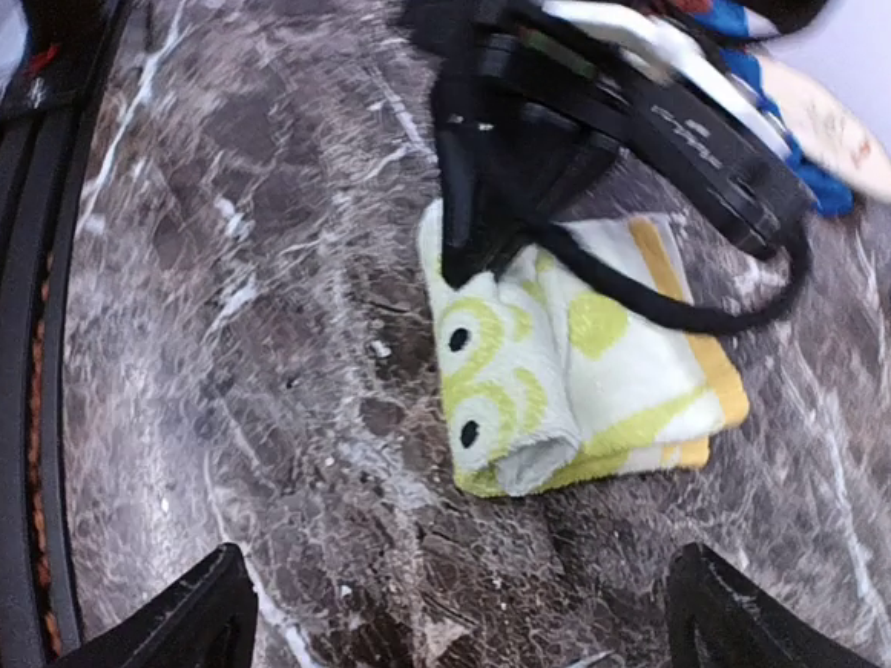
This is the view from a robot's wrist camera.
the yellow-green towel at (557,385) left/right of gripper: right
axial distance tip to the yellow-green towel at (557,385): 0.07 metres
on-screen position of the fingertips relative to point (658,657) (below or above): above
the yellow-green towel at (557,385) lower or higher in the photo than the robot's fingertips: higher
